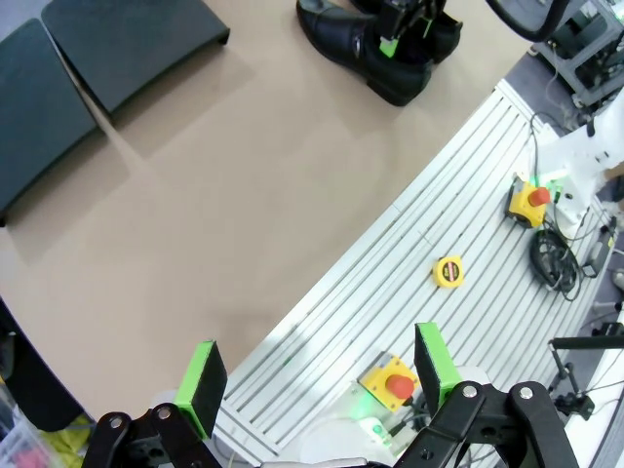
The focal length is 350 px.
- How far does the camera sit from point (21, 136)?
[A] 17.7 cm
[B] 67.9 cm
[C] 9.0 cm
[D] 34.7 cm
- D
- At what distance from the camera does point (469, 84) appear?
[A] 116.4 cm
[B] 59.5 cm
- B
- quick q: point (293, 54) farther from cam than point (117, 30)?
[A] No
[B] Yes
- B
